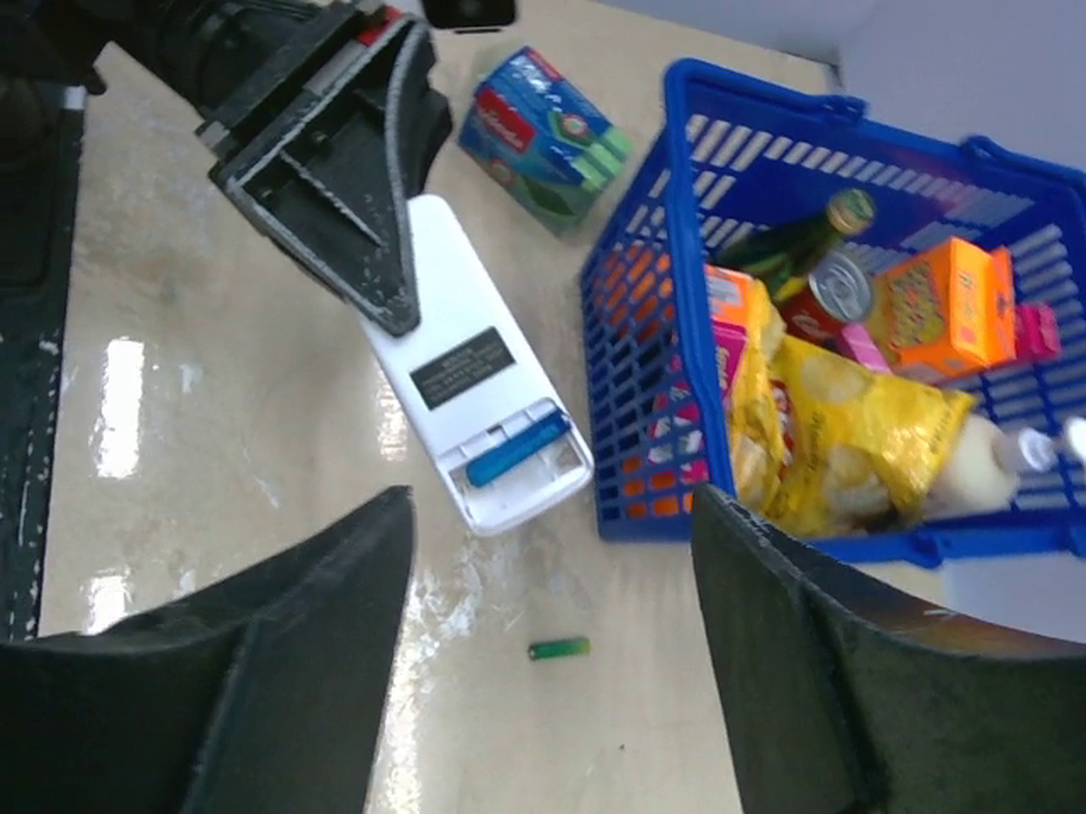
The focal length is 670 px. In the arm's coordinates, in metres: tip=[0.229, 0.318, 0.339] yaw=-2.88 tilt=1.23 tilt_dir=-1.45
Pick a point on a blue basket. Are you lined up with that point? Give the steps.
Blue basket: at (752, 153)
Going straight down, the gripper lands at: (365, 591)
Gap right in the image ~ 0.207 m
Gap up in the image ~ 0.281 m
Image right, in the arm's axes = (cos(yaw), sin(yaw)) = (cos(-2.88), sin(-2.88)) = (-0.966, -0.259)
Image up, in the arm's axes = (-sin(yaw), cos(yaw)) = (0.259, -0.966)
Move = gap right * image right + gap up * image up = 0.207 * (-0.966, -0.259) + 0.281 * (0.259, -0.966) = (-0.127, -0.325) m
New position = tip + move = (0.229, 0.318) + (-0.127, -0.325) = (0.102, -0.007) m
Distance to move = sqrt((-0.127)**2 + (-0.325)**2) = 0.349 m
Lined up (within 0.02 m)? 0.349 >= 0.02, so no
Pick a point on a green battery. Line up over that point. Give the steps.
Green battery: at (579, 645)
Going straight down, the gripper lands at: (365, 591)
Gap right in the image ~ 0.149 m
Gap up in the image ~ -0.033 m
Image right, in the arm's axes = (cos(yaw), sin(yaw)) = (cos(-2.88), sin(-2.88)) = (-0.966, -0.259)
Image up, in the arm's axes = (-sin(yaw), cos(yaw)) = (0.259, -0.966)
Move = gap right * image right + gap up * image up = 0.149 * (-0.966, -0.259) + (-0.033) * (0.259, -0.966) = (-0.152, -0.007) m
New position = tip + move = (0.229, 0.318) + (-0.152, -0.007) = (0.077, 0.311) m
Distance to move = sqrt((-0.152)**2 + (-0.007)**2) = 0.152 m
Lined up before the move (within 0.02 m)? 0.152 >= 0.02, so no
